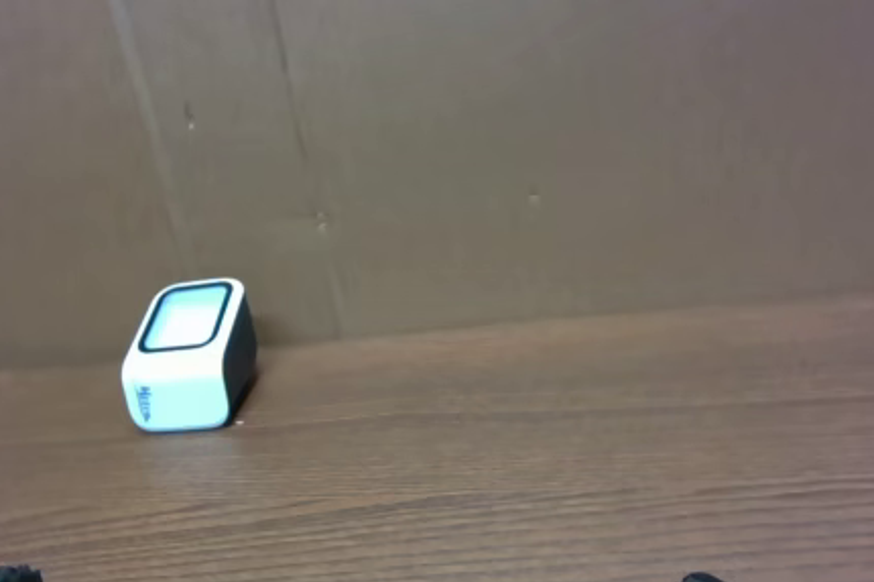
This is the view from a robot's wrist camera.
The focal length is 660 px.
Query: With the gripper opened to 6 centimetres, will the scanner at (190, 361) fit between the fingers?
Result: no
